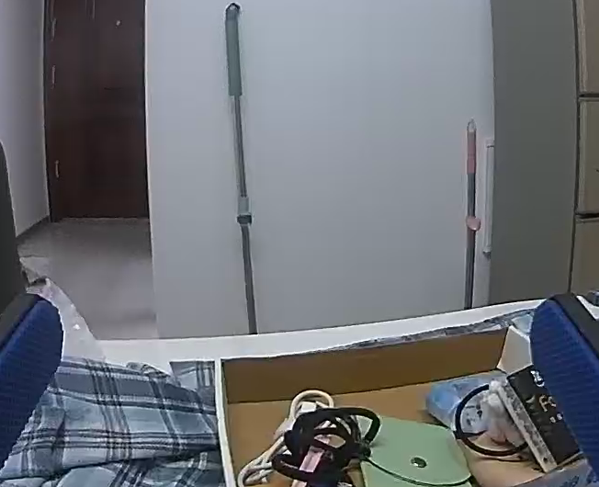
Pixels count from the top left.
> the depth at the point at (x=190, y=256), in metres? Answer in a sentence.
The range from the camera to the point at (x=190, y=256) is 1.52 m.
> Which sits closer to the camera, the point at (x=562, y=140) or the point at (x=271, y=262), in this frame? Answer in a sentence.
Of the point at (x=562, y=140) and the point at (x=271, y=262), the one in front from the camera's view is the point at (x=562, y=140).
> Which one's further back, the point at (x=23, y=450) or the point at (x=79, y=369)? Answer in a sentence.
Out of the point at (x=23, y=450) and the point at (x=79, y=369), the one further from the camera is the point at (x=79, y=369).
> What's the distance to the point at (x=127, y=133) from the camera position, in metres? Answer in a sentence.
The point at (x=127, y=133) has a depth from the camera of 3.94 m.
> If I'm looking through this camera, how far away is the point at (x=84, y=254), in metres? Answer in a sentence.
Relative to the camera, the point at (x=84, y=254) sits at a depth of 3.39 m.
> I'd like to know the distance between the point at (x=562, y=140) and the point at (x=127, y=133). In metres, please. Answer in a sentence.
The distance separating the point at (x=562, y=140) and the point at (x=127, y=133) is roughly 3.41 m.
